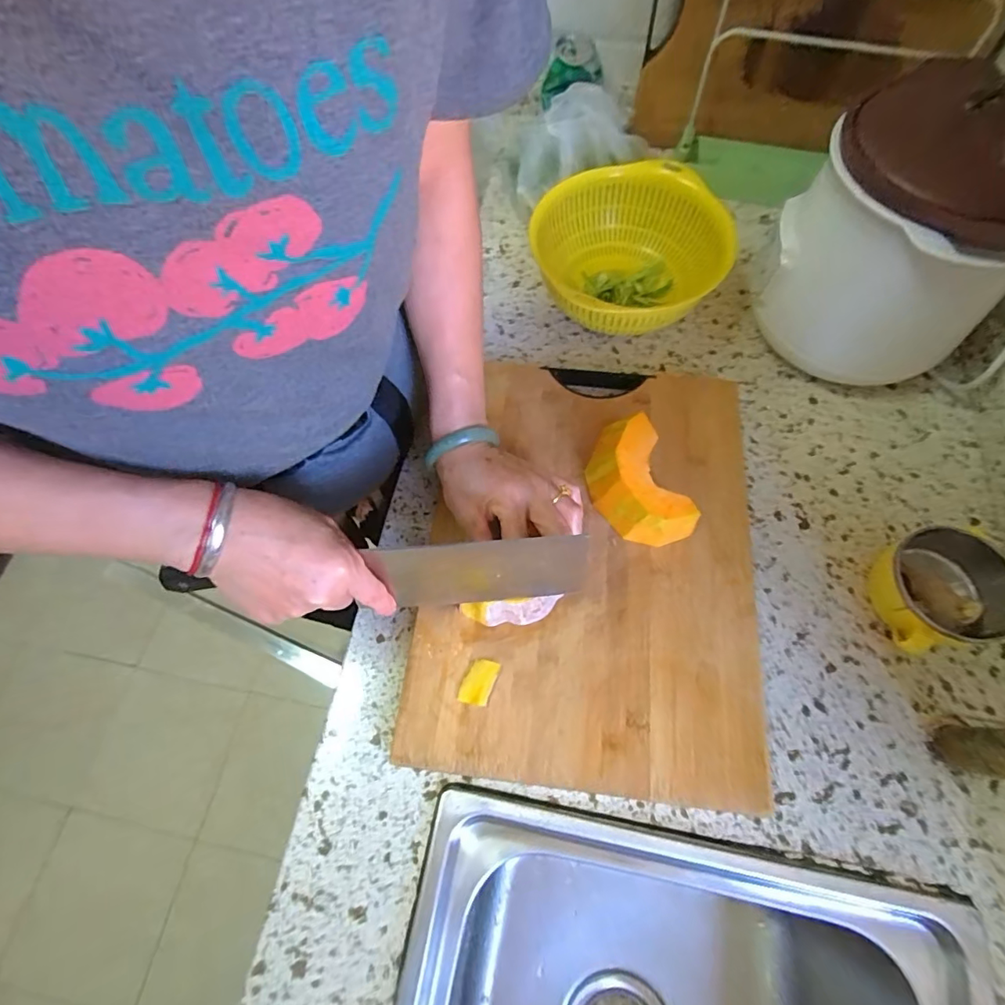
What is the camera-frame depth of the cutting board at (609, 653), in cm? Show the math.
Opposite edges: (544, 368), (544, 787)
Physical span parallel to the image plane ~ 39.3 cm
Span in the image = 787 - 368 = 419 px
Focal length ~ 500 px
Distance from the camera = focal length * physical span / span in the image = 500 * 39.3 / 419 = 46.9 cm
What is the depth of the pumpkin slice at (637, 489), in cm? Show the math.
Opposite edges: (605, 428), (669, 545)
Physical span parallel to the image plane ~ 12.1 cm
Span in the image = sqrt((669 - 605)**2 + (545 - 428)**2) = 133 px
Distance from the camera = focal length * physical span / span in the image = 500 * 12.1 / 133 = 45.5 cm
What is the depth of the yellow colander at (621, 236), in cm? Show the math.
Opposite edges: (529, 247), (738, 247)
Physical span parallel to the image plane ~ 23.7 cm
Span in the image = 738 - 529 = 209 px
Distance from the camera = focal length * physical span / span in the image = 500 * 23.7 / 209 = 56.7 cm
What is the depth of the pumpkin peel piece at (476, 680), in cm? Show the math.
Opposite edges: (487, 659), (469, 705)
Physical span parallel to the image plane ~ 4.1 cm
Span in the image = sqrt((487 - 469)**2 + (705 - 659)**2) = 49 px
Distance from the camera = focal length * physical span / span in the image = 500 * 4.1 / 49 = 41.8 cm
